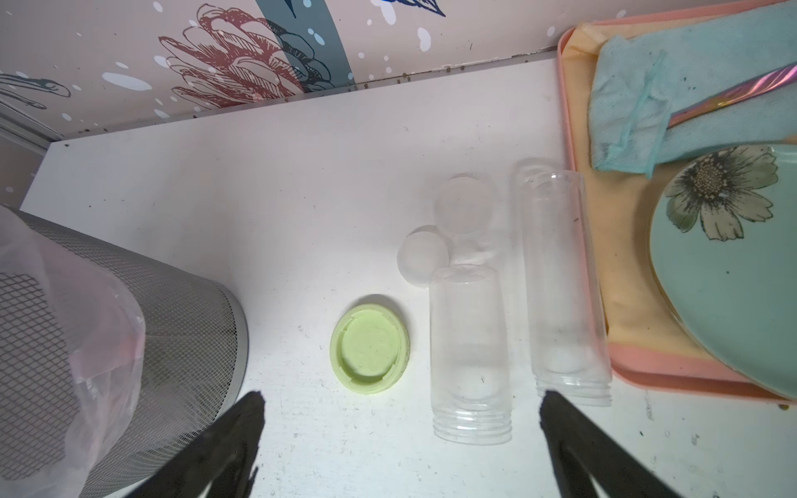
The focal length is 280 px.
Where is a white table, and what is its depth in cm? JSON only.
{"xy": [280, 180], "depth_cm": 38.3}
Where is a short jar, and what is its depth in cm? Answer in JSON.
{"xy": [470, 345], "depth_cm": 27.0}
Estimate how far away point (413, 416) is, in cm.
26.2
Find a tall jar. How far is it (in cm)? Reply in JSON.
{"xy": [564, 280], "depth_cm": 27.0}
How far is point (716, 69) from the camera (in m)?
0.290
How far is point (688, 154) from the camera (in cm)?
26.7
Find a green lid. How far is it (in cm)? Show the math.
Position in the image: (370, 345)
Endpoints: (329, 348), (409, 348)
Size in pixels = 409 − 329 = 80 px
Physical size ≈ 8.1 cm
Depth = focal length × physical size ÷ size in pixels = 280 × 8.1 ÷ 80 = 28.4 cm
